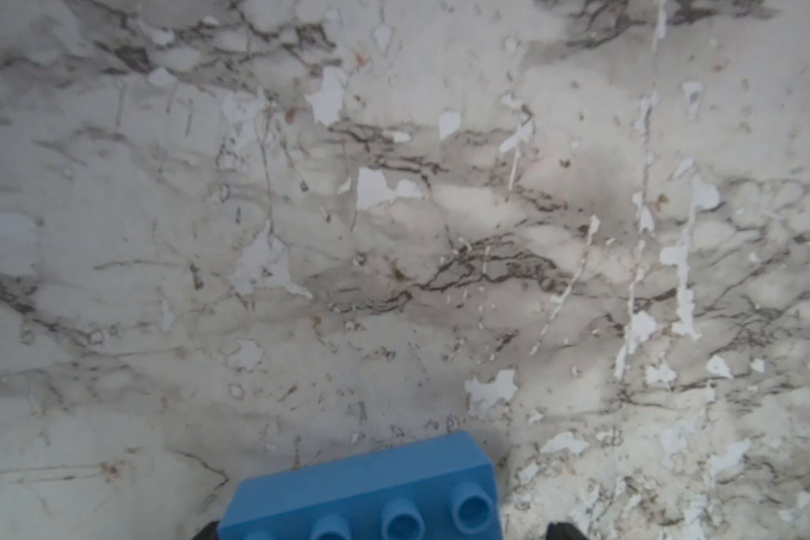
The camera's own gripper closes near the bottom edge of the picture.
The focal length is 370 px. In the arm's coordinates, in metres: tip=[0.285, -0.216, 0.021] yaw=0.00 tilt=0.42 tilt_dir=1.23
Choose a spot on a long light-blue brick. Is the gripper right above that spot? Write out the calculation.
Long light-blue brick: at (367, 539)
Going straight down, the gripper lands at: (385, 537)
Gap right in the picture ≈ -0.006 m
Gap up in the picture ≈ 0.008 m
Picture right, in the arm's axes = (cos(yaw), sin(yaw)) = (cos(0.00), sin(0.00)) = (1.000, 0.000)
Picture up, in the arm's axes = (-sin(yaw), cos(yaw)) = (0.000, 1.000)
Move = gap right × picture right + gap up × picture up = -0.006 × (1.000, 0.000) + 0.008 × (0.000, 1.000) = (-0.006, 0.008) m
Goal = tip + move = (0.285, -0.216) + (-0.006, 0.008) = (0.279, -0.208) m
Distance to move = √((-0.006)² + 0.008²) = 0.010 m
Lined up (within 0.02 m)? 0.010 < 0.02, so yes
